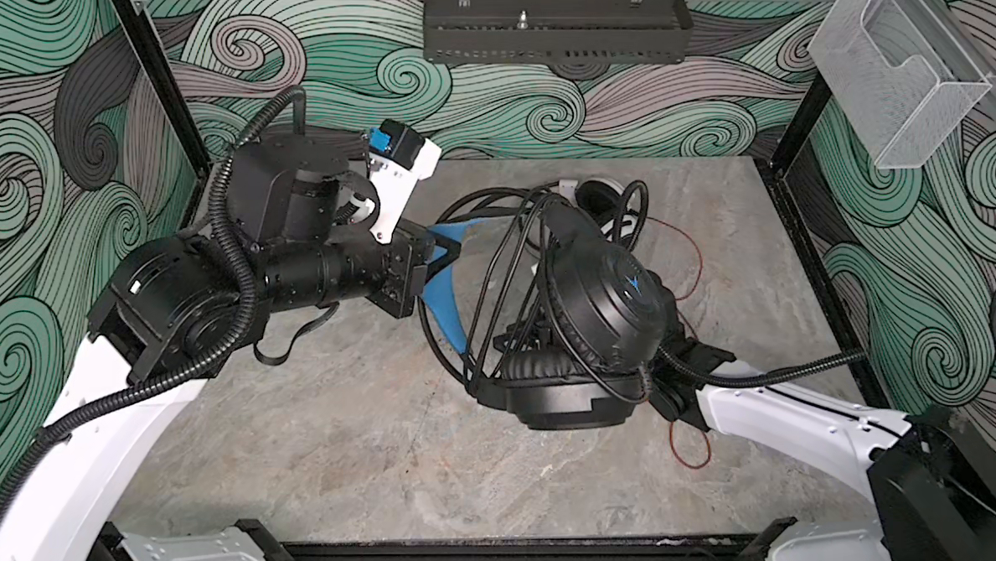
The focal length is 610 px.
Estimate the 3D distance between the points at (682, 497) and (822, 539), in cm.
26.7
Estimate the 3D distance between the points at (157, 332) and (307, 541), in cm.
57.7
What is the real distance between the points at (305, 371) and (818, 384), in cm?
80.1
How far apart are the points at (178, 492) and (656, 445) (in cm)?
67.0
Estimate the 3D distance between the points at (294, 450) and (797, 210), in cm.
105.4
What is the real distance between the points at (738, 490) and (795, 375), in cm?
39.2
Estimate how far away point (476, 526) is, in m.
0.805
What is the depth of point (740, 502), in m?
0.825
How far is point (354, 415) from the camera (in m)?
0.903
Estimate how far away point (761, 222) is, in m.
1.162
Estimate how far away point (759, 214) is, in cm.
117.9
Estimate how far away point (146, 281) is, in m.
0.363
